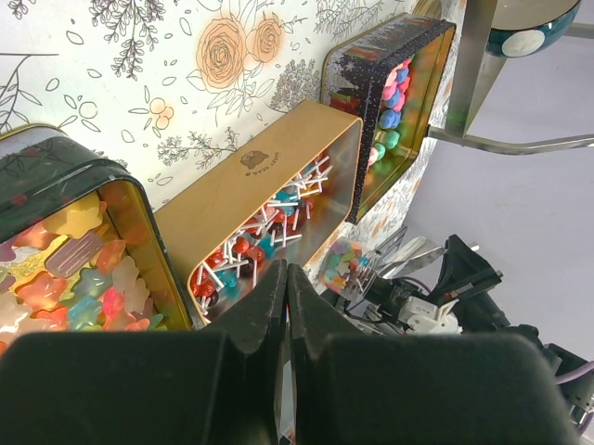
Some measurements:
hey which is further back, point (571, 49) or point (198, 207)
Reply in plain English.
Between point (571, 49) and point (198, 207), the object deeper in the scene is point (571, 49).
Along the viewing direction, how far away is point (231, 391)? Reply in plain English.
The distance from the camera to point (231, 391) is 3.9 centimetres.
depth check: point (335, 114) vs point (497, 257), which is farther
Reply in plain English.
Seen from the camera, of point (335, 114) and point (497, 257) the further one is point (497, 257).
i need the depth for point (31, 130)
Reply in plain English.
The z-distance from the camera to point (31, 130) is 14.3 centimetres.
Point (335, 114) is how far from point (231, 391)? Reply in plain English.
The real-world distance between point (231, 391) and point (335, 114) is approximately 27.0 centimetres.
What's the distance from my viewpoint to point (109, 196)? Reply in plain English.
The range from the camera to point (109, 196) is 16.9 centimetres.
